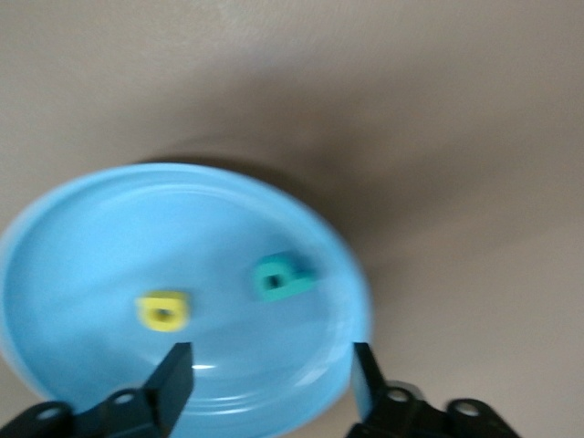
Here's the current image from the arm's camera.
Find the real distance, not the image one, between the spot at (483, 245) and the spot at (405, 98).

3.9 inches

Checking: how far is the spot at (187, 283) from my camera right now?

7.9 inches

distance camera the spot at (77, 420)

4.1 inches

